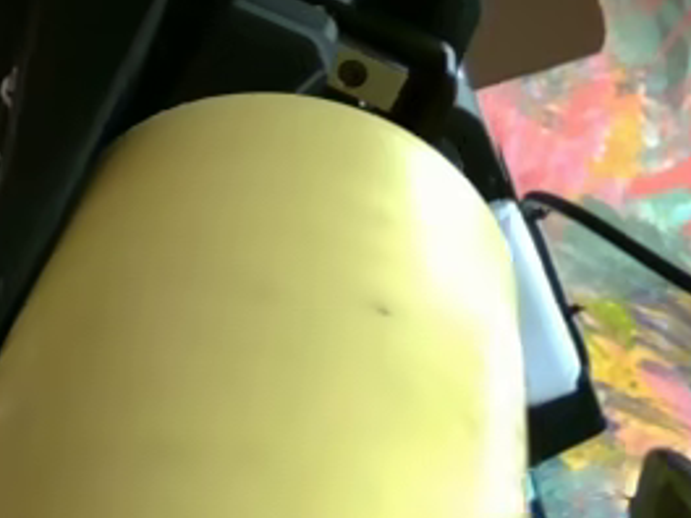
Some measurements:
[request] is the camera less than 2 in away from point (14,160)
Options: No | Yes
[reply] No
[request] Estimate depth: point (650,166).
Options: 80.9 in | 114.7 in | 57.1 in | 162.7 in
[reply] 114.7 in
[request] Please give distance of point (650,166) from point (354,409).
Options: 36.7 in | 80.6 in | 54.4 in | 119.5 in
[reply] 119.5 in
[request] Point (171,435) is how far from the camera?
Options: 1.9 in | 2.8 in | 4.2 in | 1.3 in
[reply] 2.8 in
